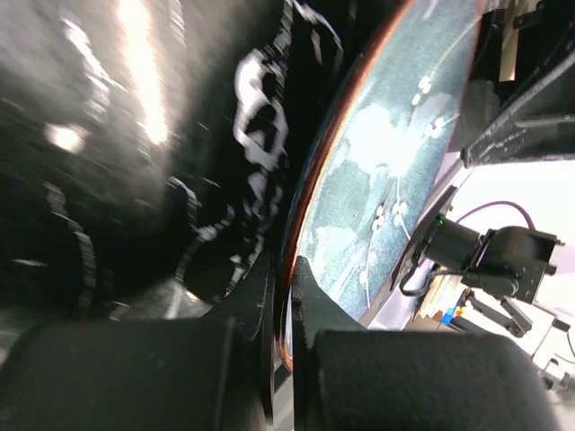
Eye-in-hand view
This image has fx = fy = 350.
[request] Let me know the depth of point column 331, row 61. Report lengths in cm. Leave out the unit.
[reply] 13.9
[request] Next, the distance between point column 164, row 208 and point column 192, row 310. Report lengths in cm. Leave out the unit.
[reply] 5.1
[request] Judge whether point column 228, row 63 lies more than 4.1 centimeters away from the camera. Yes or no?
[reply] Yes
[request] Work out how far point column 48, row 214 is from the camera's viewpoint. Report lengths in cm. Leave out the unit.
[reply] 7.6
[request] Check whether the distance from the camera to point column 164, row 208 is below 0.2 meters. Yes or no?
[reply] Yes
